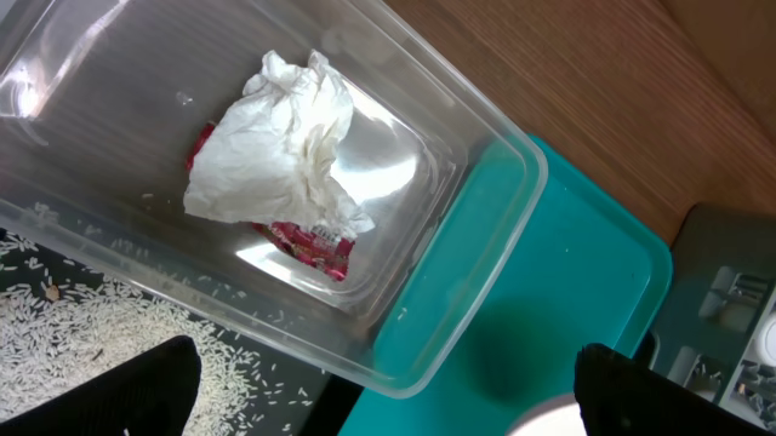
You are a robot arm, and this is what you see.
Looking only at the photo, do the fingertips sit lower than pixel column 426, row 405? no
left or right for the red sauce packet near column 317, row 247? left
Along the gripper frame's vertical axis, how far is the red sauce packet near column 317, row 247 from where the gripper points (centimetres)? down: 6.7 centimetres
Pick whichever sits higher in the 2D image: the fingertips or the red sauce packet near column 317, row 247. the red sauce packet near column 317, row 247
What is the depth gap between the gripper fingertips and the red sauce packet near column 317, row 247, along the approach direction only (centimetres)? about 16.7 centimetres
